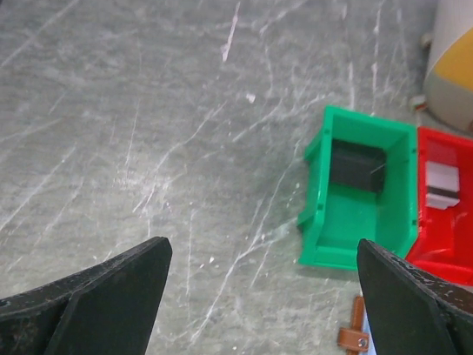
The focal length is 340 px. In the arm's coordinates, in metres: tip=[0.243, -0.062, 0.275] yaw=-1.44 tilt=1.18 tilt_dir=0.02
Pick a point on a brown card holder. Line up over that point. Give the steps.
Brown card holder: at (351, 339)
Spot straight below the gripper: (221, 284)
Error right in the picture ≈ 0.152 m
Error up in the picture ≈ -0.061 m
Picture right, in the arm's axes = (cos(yaw), sin(yaw)) = (cos(-1.44), sin(-1.44)) = (0.130, -0.991)
Picture up, in the arm's axes = (-sin(yaw), cos(yaw)) = (0.991, 0.130)
Move = error right × picture right + error up × picture up = 0.152 × (0.130, -0.991) + (-0.061) × (0.991, 0.130) = (-0.041, -0.159) m
New position = tip + move = (0.243, -0.062) + (-0.041, -0.159) = (0.202, -0.221) m
Length of the move = √((-0.041)² + (-0.159)²) = 0.164 m
Lined up before moving (within 0.02 m)? 0.164 ≥ 0.02, so no
